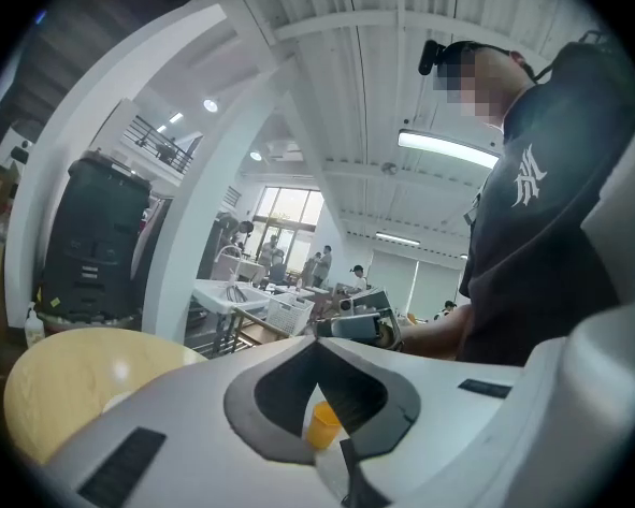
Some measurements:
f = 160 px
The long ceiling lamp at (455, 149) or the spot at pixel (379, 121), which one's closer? the long ceiling lamp at (455, 149)
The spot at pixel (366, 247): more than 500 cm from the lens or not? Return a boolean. false
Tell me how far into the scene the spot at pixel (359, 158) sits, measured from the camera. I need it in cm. 208.4 cm
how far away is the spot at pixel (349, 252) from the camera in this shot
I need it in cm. 421.1 cm
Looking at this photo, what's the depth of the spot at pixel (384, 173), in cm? 214.9 cm
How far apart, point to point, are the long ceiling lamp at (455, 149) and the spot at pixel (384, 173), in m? 1.215 m
